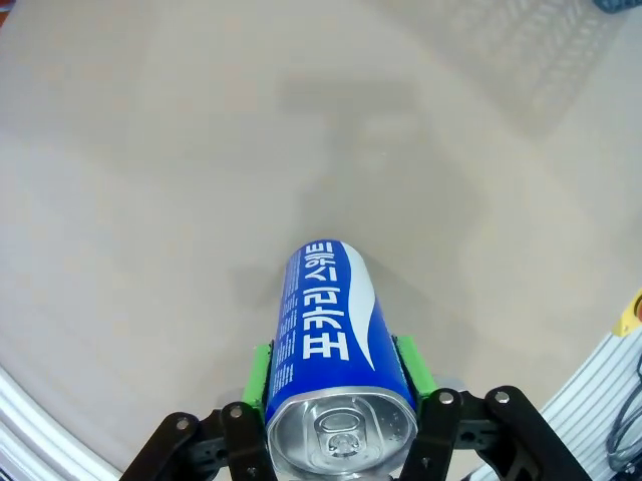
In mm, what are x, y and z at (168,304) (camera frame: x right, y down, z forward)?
(-112, 32, 237)

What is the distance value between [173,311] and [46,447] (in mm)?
282

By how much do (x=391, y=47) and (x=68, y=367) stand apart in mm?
357

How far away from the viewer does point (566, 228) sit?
8.70 inches

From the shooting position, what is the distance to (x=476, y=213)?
219mm

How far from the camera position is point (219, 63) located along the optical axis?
7.71 inches

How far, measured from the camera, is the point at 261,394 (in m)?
0.113

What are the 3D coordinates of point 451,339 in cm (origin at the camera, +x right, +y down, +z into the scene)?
(8.8, 5.7, 24.3)

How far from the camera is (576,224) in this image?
0.220 meters

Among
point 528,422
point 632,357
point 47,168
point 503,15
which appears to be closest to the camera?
point 528,422

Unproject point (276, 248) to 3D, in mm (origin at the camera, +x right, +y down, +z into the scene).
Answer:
(-32, -7, 226)

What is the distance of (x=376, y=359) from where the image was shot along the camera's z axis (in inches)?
4.36

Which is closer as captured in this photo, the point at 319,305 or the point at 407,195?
the point at 319,305

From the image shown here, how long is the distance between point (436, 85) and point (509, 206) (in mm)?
91

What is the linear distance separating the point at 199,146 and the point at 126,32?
4.13 inches

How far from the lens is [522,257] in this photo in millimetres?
227

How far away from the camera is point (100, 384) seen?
258 mm

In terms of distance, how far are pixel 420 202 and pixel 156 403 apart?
0.255 metres

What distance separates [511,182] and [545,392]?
0.597ft

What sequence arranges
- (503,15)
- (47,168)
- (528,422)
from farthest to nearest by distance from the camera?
(47,168) > (503,15) > (528,422)

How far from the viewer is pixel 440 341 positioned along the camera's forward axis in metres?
0.243

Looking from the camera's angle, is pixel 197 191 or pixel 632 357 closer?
pixel 197 191
